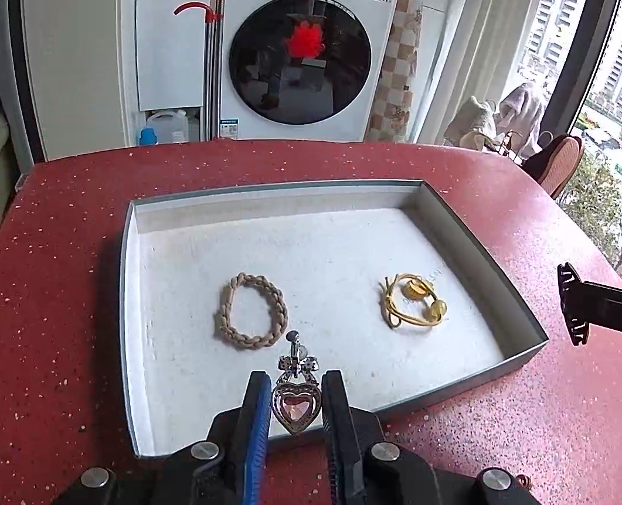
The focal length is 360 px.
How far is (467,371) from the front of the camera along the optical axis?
24.1 cm

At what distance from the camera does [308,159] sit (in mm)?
437

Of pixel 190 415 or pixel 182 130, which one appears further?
pixel 182 130

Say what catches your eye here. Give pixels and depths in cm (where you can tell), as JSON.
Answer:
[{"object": "pink stone", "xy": [295, 403], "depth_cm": 12.2}, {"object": "grey tray", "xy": [516, 352]}, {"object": "yellow cord bracelet", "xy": [414, 302]}, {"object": "washing machine", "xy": [299, 47], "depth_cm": 108.7}, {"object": "beige braided bracelet", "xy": [250, 311]}]

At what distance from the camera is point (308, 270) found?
290 millimetres

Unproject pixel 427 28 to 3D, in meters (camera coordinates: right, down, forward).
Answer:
(0.492, -0.957, 1.266)

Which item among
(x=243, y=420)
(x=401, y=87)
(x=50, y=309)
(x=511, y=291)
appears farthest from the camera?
(x=401, y=87)

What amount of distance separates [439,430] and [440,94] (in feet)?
4.306

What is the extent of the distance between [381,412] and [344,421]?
11.0 cm

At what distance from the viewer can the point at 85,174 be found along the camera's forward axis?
36.1cm

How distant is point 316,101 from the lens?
1.249 m

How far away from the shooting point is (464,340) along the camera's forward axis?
0.262 meters

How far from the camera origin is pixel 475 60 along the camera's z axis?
3.438ft

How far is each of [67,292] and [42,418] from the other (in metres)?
0.107

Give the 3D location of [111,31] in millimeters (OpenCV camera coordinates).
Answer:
(-469, -551, 657)

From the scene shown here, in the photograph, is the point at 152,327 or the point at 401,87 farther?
the point at 401,87

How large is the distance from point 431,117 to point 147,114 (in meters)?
1.055

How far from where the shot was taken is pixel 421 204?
376mm
